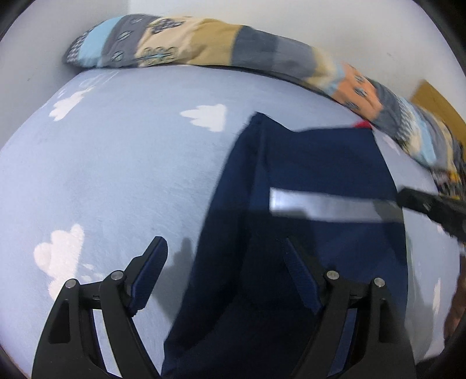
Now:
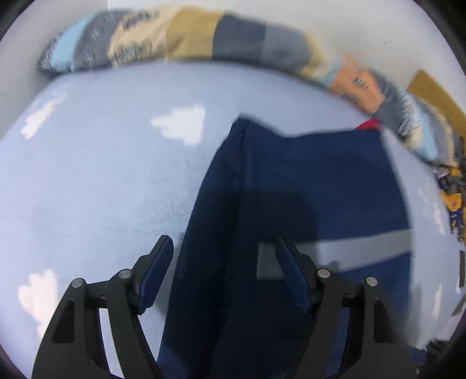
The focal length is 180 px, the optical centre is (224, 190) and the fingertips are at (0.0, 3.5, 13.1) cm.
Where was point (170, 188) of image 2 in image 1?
[195, 166]
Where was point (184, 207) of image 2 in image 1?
[207, 181]
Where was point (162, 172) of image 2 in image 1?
[187, 154]
